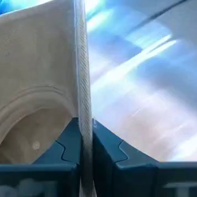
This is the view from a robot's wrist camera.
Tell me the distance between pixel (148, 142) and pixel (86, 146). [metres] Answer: Just about 0.364 m.
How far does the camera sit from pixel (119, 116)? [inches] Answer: I'd estimate 17.2 in.
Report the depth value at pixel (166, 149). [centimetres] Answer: I'd estimate 42.1 cm.
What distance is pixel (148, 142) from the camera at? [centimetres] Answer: The camera is 42.1 cm from pixel (148, 142).
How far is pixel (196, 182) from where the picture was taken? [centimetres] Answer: Estimated at 3.8 cm.
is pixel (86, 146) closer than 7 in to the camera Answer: Yes
